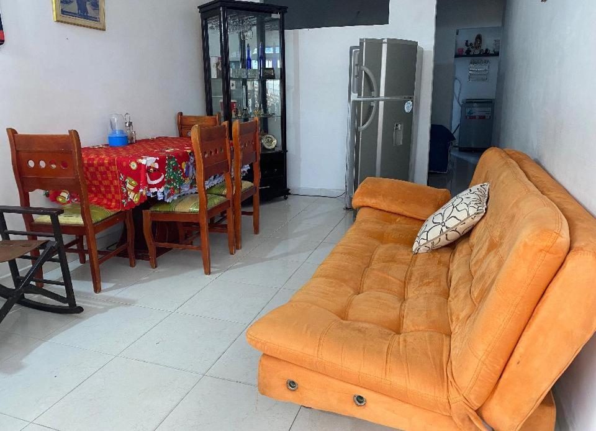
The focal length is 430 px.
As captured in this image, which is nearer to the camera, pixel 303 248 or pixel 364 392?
pixel 364 392

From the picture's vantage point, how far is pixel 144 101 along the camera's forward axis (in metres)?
3.61

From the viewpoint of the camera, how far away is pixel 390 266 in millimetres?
1926

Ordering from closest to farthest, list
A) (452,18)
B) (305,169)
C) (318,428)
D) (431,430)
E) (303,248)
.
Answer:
(431,430) < (318,428) < (303,248) < (305,169) < (452,18)

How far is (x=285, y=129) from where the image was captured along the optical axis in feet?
15.0

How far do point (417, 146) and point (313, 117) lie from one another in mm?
1168

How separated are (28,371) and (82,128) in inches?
72.1

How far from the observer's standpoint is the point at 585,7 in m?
1.62

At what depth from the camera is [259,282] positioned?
2.66m

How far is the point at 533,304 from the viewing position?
1041 mm

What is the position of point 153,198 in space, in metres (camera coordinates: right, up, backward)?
(-1.01, 0.12, -3.00)

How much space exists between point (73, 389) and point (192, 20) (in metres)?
3.54

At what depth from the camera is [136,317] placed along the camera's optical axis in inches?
89.2

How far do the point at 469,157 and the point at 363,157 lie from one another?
3.97 metres

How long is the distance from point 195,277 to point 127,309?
1.66 ft

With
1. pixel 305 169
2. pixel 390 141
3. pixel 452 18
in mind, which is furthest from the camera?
pixel 452 18

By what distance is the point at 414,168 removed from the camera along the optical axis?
15.2ft

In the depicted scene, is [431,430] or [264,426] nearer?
[431,430]

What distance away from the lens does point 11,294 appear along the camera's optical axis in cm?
207

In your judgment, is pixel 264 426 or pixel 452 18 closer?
pixel 264 426

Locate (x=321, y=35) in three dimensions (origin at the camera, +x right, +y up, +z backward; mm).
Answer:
(251, 1891, -4527)

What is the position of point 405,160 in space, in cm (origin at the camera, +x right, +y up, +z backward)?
(104, 53, -419)

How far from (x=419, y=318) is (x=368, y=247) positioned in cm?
71
